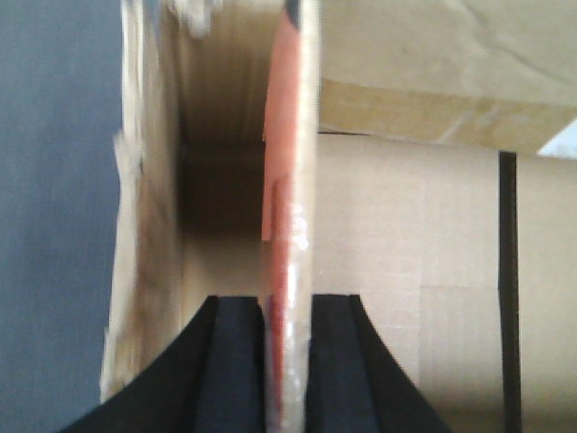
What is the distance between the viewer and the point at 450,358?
27.8 centimetres

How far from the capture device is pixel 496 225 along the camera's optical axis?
29.2cm

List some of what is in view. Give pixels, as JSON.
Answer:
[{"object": "open brown cardboard box", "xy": [219, 109]}]

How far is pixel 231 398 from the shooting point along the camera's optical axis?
3.04 inches

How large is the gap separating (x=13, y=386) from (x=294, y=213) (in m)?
0.349

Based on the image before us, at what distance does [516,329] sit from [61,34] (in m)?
0.412

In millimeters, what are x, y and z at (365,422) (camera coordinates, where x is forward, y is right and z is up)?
(70, 11, -29)

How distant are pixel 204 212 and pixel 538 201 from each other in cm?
20.9

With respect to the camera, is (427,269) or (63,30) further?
(63,30)

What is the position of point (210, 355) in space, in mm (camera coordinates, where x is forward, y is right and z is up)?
(87, -14, -25)

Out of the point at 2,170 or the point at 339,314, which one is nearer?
the point at 339,314

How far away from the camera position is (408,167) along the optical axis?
28.6 cm

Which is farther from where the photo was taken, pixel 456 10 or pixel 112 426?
pixel 456 10

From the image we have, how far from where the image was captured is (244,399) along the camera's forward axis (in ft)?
0.254

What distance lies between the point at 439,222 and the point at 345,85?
0.109 m

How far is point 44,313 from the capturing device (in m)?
0.363

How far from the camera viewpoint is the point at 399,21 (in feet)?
0.542

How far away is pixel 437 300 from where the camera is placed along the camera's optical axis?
27.9cm
